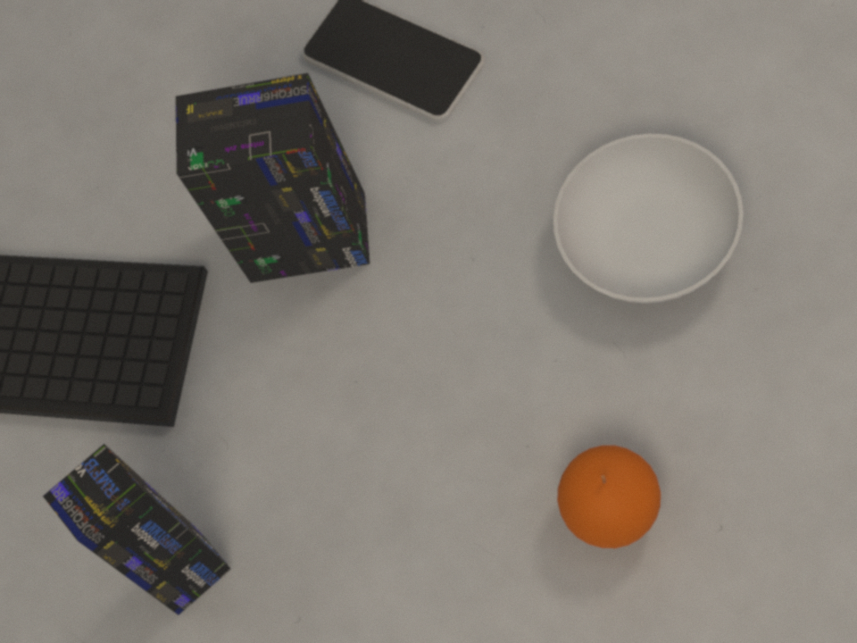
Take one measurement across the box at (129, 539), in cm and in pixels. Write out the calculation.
True span ~ 5.6 cm
Edge pixels: (108, 564), (166, 500)
Span in pixels = sqrt((166 - 108)**2 + (564 - 500)**2) = 86 px
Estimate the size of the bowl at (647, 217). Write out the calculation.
True span ~ 13.4 cm
Edge pixels: (584, 281), (712, 153)
Span in pixels = sqrt((712 - 584)**2 + (281 - 153)**2) = 181 px
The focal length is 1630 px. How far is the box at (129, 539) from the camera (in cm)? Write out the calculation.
Distance from the camera = focal length * true span / span in pixels = 1630 * 5.6 / 86 = 106.1 cm
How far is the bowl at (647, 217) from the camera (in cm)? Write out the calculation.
Distance from the camera = focal length * true span / span in pixels = 1630 * 13.4 / 181 = 120.7 cm
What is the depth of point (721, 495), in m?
1.131
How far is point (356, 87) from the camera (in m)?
1.325
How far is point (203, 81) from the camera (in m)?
1.356
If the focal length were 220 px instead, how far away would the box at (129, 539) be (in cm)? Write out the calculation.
Distance from the camera = focal length * true span / span in pixels = 220 * 5.6 / 86 = 14.3 cm
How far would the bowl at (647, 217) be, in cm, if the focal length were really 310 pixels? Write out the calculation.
Distance from the camera = focal length * true span / span in pixels = 310 * 13.4 / 181 = 23.0 cm
